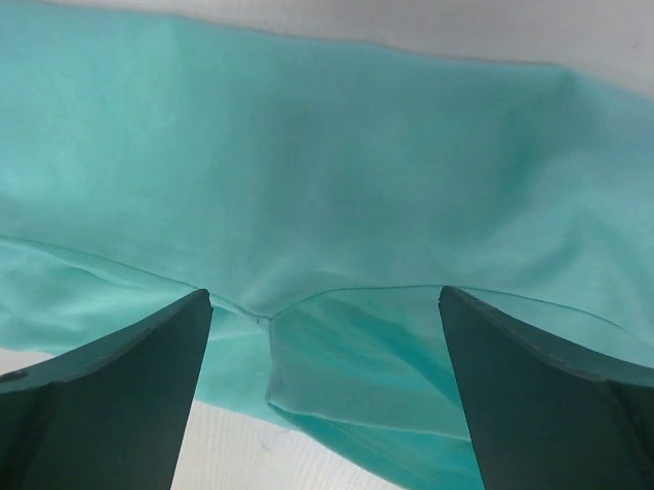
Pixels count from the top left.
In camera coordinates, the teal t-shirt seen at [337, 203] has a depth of twenty centimetres.
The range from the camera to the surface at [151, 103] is twenty centimetres.
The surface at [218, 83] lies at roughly nineteen centimetres from the camera.
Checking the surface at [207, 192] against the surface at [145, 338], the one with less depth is the surface at [145, 338].
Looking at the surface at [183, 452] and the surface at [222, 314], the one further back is the surface at [183, 452].
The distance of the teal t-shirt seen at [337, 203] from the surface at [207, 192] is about seven centimetres.
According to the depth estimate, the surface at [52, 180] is twenty-three centimetres from the camera.
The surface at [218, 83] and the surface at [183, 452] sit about twenty-seven centimetres from each other.
